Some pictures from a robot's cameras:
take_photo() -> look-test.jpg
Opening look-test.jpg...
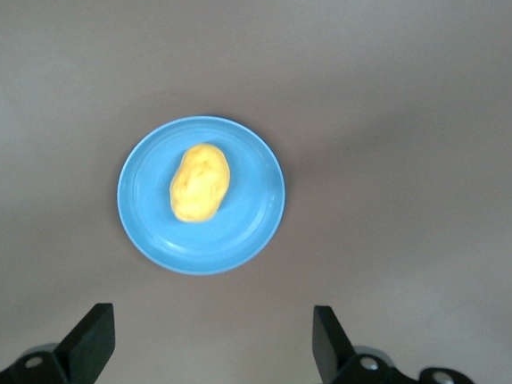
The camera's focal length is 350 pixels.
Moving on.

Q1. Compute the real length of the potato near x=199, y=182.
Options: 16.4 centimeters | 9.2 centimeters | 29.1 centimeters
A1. 9.2 centimeters

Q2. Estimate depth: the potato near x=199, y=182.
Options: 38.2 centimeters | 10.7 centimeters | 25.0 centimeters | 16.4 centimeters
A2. 38.2 centimeters

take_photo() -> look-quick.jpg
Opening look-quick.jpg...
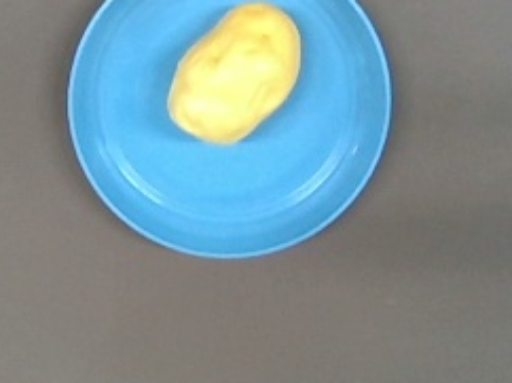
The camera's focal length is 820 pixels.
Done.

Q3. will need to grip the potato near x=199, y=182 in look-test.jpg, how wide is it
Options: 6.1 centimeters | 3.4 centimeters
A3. 6.1 centimeters

